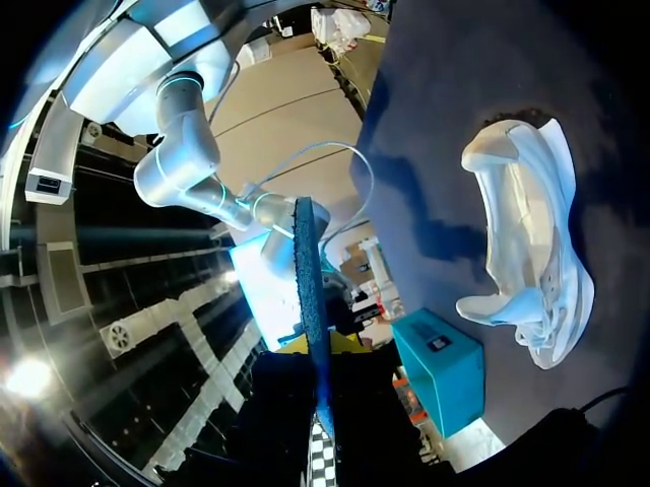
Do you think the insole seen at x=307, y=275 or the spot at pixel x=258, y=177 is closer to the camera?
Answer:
The insole seen at x=307, y=275 is the nearer one.
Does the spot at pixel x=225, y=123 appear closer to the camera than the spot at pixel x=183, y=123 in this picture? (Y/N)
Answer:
N
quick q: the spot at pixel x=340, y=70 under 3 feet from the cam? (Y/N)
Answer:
N
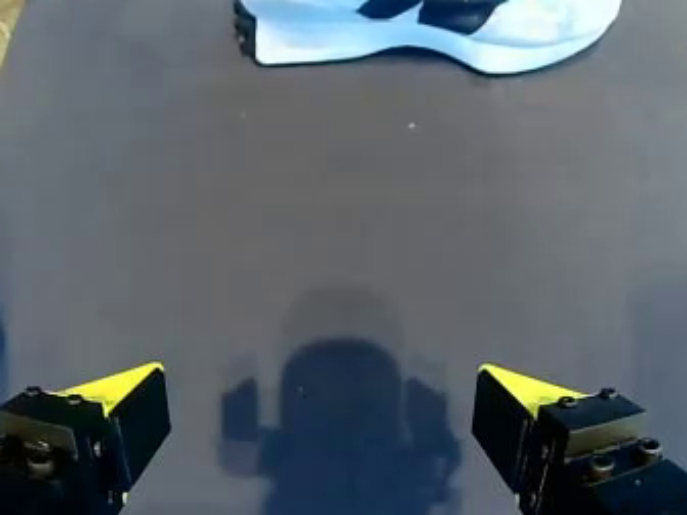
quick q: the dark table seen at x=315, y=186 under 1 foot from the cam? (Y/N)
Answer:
Y
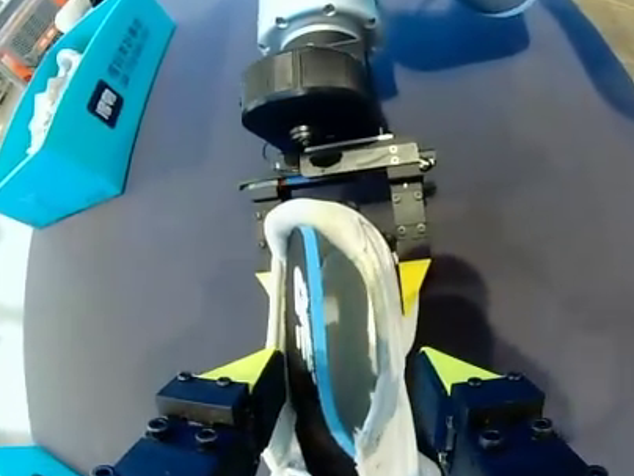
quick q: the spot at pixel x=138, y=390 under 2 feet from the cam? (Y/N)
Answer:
Y
